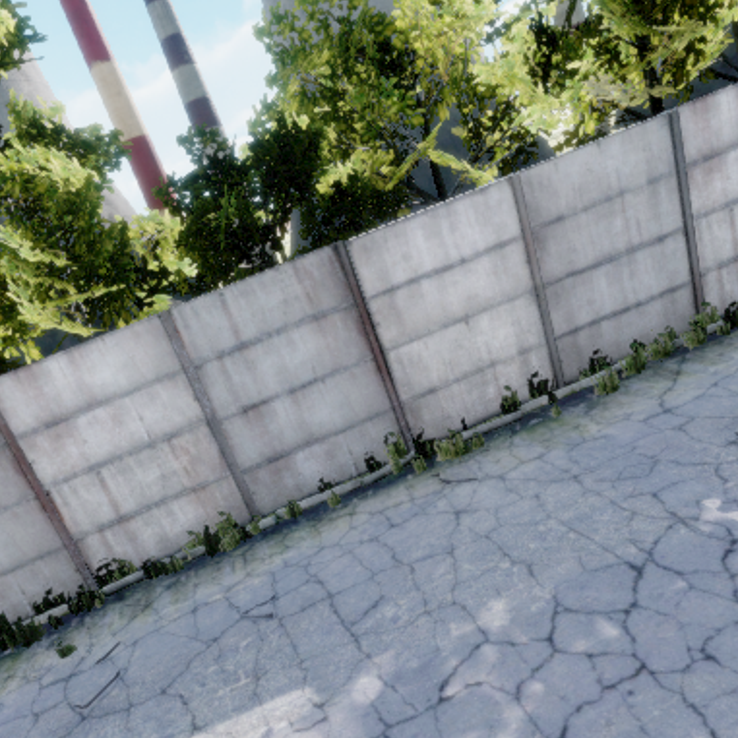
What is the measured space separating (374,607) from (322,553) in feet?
5.68

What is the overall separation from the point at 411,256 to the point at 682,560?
583cm

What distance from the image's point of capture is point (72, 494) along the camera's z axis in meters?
9.46

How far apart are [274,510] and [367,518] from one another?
6.67ft

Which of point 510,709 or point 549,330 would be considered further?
point 549,330

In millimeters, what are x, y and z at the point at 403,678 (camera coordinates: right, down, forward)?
(328, 2996, 5704)

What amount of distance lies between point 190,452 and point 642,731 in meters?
7.40

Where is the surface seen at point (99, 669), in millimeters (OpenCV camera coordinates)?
(-3499, 3911, 7507)

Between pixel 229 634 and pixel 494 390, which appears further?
pixel 494 390

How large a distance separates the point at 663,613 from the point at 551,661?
1.10 metres

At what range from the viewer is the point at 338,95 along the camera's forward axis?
14.9 m

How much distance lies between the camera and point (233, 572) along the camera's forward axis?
880cm

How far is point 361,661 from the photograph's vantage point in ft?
20.1

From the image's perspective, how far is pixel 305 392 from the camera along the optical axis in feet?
33.1

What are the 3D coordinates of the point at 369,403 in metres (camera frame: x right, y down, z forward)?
(-0.02, 0.64, 10.40)

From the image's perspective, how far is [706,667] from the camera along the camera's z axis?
4.83 m

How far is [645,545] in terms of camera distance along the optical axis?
6466mm

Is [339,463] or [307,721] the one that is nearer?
[307,721]

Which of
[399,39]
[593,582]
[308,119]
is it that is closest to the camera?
[593,582]

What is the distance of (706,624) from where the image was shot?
5.24 m

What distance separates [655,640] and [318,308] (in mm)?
6573

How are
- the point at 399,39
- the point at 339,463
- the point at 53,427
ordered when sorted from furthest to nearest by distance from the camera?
the point at 399,39
the point at 339,463
the point at 53,427

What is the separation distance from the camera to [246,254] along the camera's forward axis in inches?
546
